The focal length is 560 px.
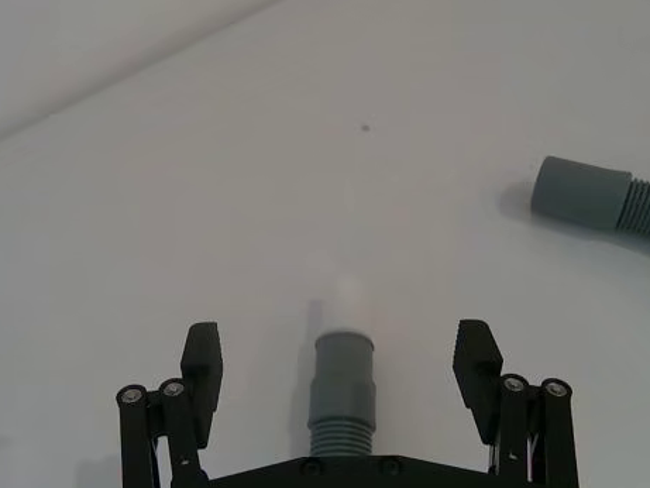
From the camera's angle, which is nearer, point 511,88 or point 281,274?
point 281,274

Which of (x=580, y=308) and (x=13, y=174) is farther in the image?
(x=13, y=174)

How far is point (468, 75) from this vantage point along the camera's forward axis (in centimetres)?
39.6

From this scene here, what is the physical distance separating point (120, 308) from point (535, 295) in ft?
0.717

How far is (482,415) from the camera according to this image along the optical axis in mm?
143

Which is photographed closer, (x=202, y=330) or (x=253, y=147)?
(x=202, y=330)

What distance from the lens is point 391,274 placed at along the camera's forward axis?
0.969ft

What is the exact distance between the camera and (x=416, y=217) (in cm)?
31.8

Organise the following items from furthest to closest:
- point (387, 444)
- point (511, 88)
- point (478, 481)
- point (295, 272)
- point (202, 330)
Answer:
point (511, 88) > point (295, 272) > point (387, 444) > point (202, 330) > point (478, 481)

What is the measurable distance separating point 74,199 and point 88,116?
8.0cm

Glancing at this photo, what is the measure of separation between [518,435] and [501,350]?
0.459 feet

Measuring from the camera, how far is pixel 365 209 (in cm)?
32.5

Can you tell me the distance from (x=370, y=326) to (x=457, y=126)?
6.26 inches

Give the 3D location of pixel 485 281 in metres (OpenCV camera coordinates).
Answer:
(0.083, 0.019, 0.287)

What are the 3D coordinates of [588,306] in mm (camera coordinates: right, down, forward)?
(130, 31, 273)

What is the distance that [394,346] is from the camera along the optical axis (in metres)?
0.269

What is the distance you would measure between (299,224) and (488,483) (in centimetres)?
23.0

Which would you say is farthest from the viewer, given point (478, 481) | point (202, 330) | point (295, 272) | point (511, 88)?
point (511, 88)

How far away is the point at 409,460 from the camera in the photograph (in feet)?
0.358

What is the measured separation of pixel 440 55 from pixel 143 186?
232 millimetres

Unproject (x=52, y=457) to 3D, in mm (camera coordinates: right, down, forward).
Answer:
(-127, 100, 251)

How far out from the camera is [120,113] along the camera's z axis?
1.326 ft

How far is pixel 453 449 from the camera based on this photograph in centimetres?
23.6
